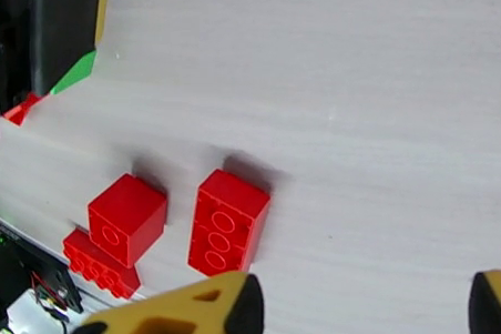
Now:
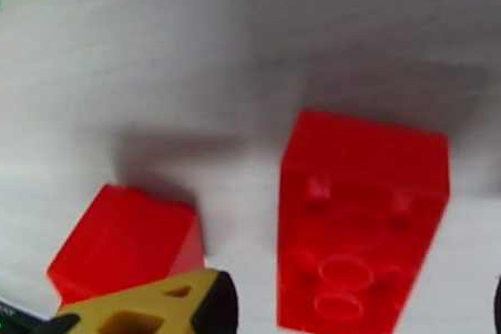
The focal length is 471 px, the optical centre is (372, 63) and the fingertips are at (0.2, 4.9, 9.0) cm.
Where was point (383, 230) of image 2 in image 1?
[233, 225]
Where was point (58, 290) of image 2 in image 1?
[71, 225]
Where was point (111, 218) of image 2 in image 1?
[125, 191]
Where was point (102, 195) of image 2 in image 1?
[123, 178]
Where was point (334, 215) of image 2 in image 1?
[217, 217]
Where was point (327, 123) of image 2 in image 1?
[224, 176]
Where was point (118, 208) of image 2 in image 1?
[129, 187]
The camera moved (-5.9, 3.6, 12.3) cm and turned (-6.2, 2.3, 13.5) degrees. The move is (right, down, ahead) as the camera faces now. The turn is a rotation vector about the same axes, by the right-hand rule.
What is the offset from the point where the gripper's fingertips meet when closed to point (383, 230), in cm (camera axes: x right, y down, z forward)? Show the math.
Same point in image 1: (233, 225)
Lens distortion: too large to triangulate
Depth by eye ≈ 8.7 cm
Right of the camera = (x − centre x) × depth / focal length = (383 − 372) × 8.7 / 471 = 0.2 cm
Down from the camera = (y − centre y) × depth / focal length = (230 − 63) × 8.7 / 471 = 3.1 cm
Offset = (right, down, depth) − fingertips = (0.2, 3.1, 8.7) − (0.2, 4.9, 9.0) = (0.0, -1.8, -0.3) cm
If I closed now, would that point be between the fingertips? maybe
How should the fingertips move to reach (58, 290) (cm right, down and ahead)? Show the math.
Same point in image 1: (71, 225)
Lens distortion: too large to triangulate
Depth by eye ≈ 8.7 cm
Right of the camera ≈ -8.1 cm
Down from the camera ≈ 5.8 cm
Offset = (right, down, depth) − fingertips = (-8.1, 5.8, 8.7) − (0.2, 4.9, 9.0) = (-8.3, 0.9, -0.3) cm
If I closed now, would that point be between the fingertips? no
